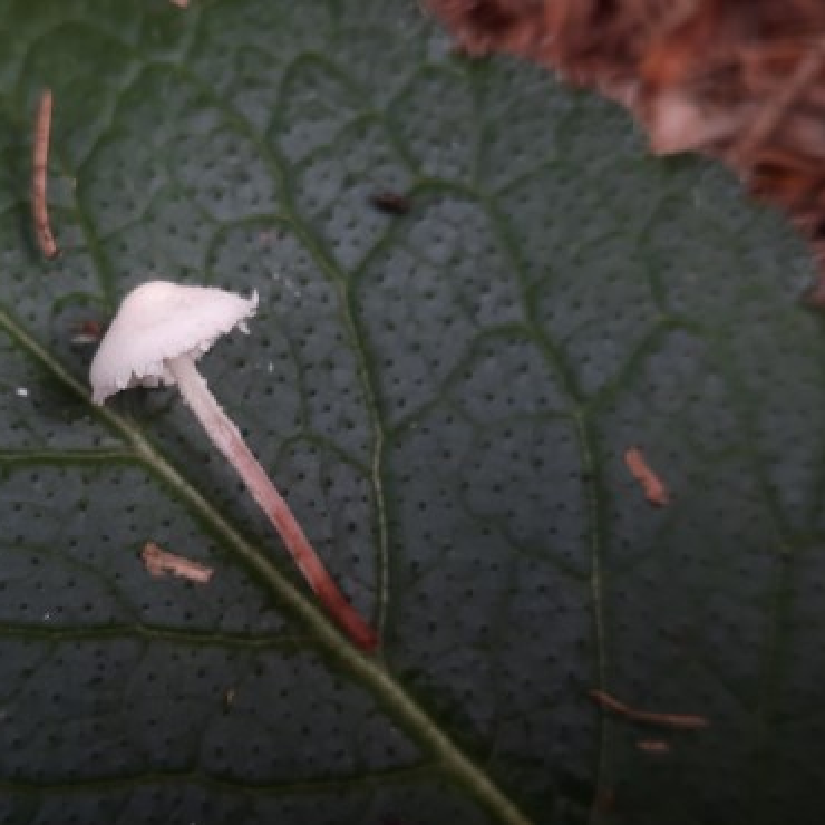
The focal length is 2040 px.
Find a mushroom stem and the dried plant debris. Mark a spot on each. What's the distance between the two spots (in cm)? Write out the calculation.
Mushroom stem: pixel (268, 498), depth ≈ 15.2 cm
Dried plant debris: pixel (43, 175), depth ≈ 15.6 cm
Gap in the image plane ≈ 3.0 cm
Depth gap = 15.6 - 15.2 = 0.4 cm
Straight-line distance = √(gap in the image plane² + depth gap²) = √(3.0² + 0.4²) = 3.0 cm
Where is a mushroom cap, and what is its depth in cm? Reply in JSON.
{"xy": [163, 333], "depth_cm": 14.7}
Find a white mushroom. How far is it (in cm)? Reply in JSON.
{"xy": [170, 357], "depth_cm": 14.9}
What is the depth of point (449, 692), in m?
0.151
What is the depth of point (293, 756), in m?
0.150
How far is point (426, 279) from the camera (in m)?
0.156
